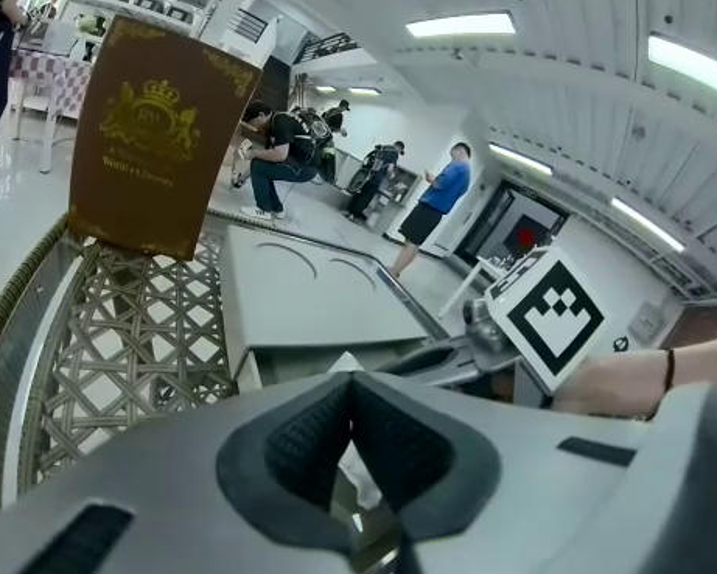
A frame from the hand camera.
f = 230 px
distance camera the upright brown carton near (x=157, y=134)
Spell it out. Fifteen centimetres.
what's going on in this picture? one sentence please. a gripper camera looks out over a woven surface in a bright white room, with an upright brown box with gold print, a second gripper carrying a black and white marker, and several people in the background.
What is the distance between the camera and point (x=190, y=294)? Spell it out. Twenty-two centimetres.
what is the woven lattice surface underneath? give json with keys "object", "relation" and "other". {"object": "woven lattice surface", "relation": "under", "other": "brown box with gold print"}
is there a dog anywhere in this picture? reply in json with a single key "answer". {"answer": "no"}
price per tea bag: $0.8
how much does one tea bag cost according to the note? one tea bag costs $0.8.
